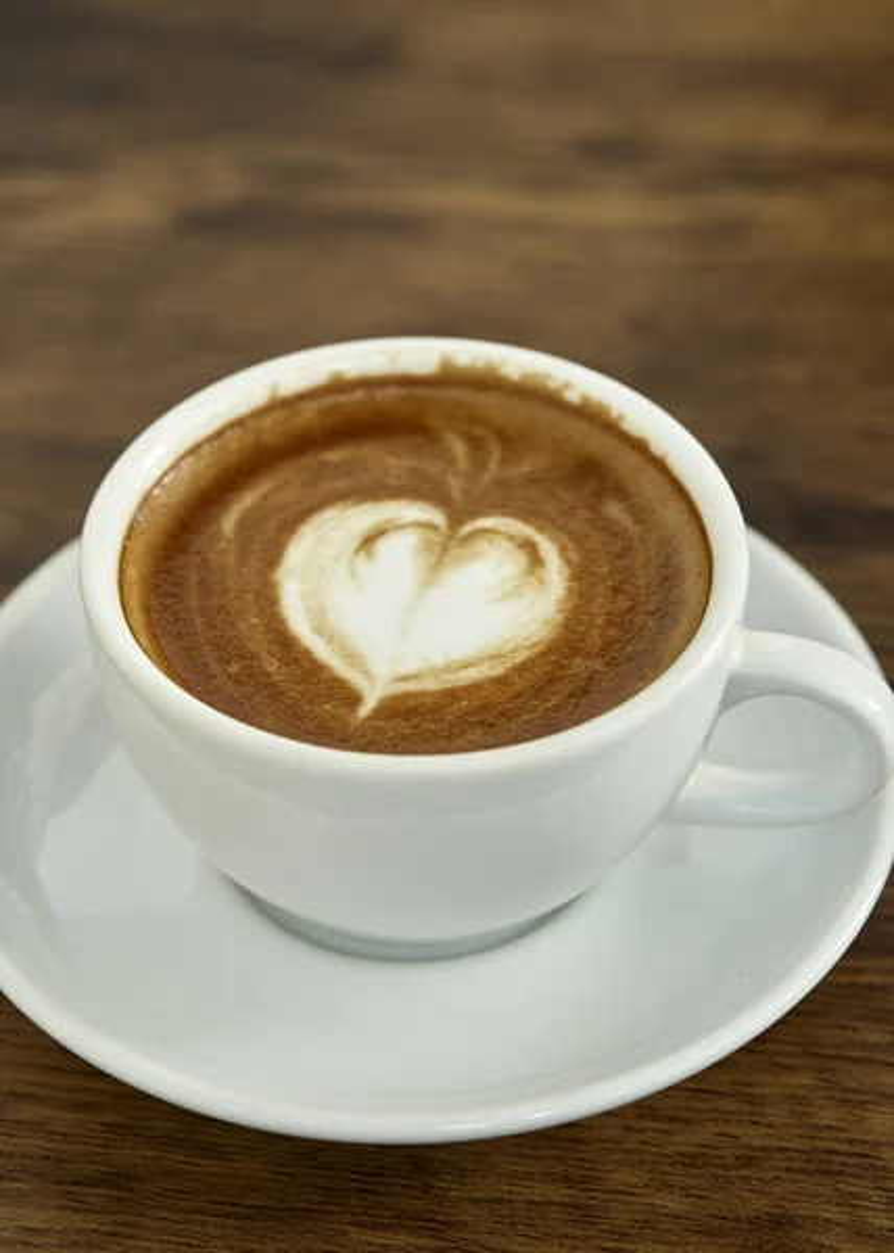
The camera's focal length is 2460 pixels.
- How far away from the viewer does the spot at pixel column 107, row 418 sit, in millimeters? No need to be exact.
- 491 mm
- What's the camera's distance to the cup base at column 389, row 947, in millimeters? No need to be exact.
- 361 mm
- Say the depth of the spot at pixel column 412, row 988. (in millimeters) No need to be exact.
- 356 mm
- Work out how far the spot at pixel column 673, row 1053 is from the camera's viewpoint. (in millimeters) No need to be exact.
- 334 mm
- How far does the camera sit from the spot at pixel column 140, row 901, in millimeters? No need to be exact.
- 369 mm
